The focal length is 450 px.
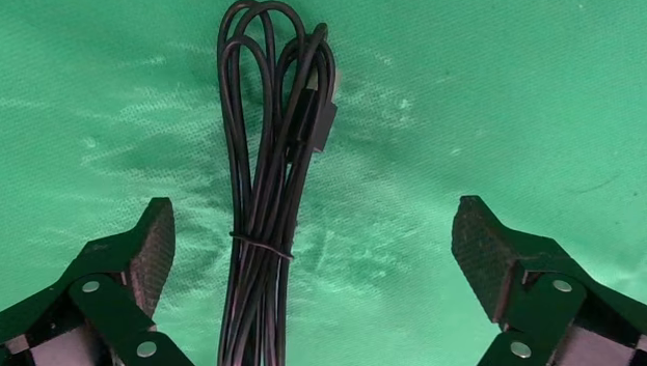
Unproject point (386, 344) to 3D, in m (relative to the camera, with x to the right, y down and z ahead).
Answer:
(0.026, 0.067, 0.187)

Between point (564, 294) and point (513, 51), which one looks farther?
point (513, 51)

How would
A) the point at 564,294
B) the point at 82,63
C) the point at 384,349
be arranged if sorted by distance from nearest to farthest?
the point at 564,294 → the point at 82,63 → the point at 384,349

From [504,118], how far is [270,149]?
0.275ft

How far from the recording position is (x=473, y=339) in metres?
0.196

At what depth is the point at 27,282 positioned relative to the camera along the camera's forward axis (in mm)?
145

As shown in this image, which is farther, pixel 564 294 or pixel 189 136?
pixel 189 136

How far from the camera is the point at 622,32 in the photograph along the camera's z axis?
0.163 m

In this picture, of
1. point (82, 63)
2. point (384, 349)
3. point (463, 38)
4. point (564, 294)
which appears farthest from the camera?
point (384, 349)

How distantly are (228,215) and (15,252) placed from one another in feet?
0.234

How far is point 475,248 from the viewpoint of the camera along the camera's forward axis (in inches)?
5.43

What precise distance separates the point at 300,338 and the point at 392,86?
10.1 centimetres

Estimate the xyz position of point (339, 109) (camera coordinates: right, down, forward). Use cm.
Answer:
(0.5, -2.4, 15.0)

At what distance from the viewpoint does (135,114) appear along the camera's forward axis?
0.135 metres

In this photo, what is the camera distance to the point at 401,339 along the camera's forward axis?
18.7cm

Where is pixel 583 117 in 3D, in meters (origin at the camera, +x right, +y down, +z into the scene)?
(0.093, -0.024, 0.171)

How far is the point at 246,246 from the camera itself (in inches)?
5.76

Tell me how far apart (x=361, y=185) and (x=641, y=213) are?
0.393 ft

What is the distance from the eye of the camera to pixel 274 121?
14.0 cm

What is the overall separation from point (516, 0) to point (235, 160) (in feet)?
0.340

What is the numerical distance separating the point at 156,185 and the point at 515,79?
12.6cm

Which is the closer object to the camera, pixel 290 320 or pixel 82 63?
pixel 82 63

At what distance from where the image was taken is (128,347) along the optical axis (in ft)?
0.262
